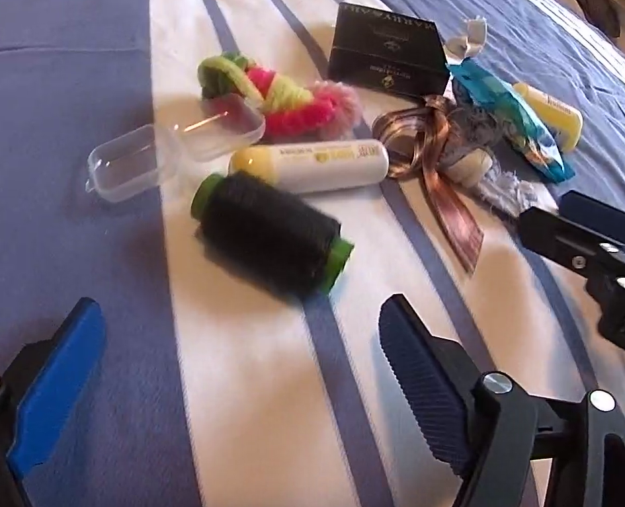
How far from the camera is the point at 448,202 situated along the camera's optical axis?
17.7 centimetres

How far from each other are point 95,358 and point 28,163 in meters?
0.10

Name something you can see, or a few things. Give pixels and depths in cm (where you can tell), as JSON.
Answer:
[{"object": "brown ribbon", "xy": [430, 158], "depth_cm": 18.2}, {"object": "black thread spool", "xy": [270, 241]}, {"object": "clear plastic case", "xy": [131, 164]}, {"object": "white tube", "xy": [310, 164], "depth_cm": 15.3}]

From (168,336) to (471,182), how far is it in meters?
0.15

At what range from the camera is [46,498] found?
0.08 metres

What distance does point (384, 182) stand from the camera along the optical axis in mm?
179

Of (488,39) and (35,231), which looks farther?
(488,39)

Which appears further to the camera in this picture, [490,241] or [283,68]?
[283,68]

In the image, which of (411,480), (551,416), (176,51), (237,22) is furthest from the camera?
(237,22)

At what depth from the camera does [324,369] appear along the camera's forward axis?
0.12 metres

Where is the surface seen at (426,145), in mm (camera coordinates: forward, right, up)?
(182, 55, 49)

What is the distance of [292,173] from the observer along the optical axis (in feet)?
0.49

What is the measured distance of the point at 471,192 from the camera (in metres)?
0.18

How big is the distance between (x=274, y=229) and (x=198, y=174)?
5.2 cm

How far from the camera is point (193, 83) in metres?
0.19

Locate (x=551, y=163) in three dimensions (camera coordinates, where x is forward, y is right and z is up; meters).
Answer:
(0.198, 0.138, 0.044)

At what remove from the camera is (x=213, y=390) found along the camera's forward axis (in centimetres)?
11.3

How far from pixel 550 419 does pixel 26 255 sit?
0.16m
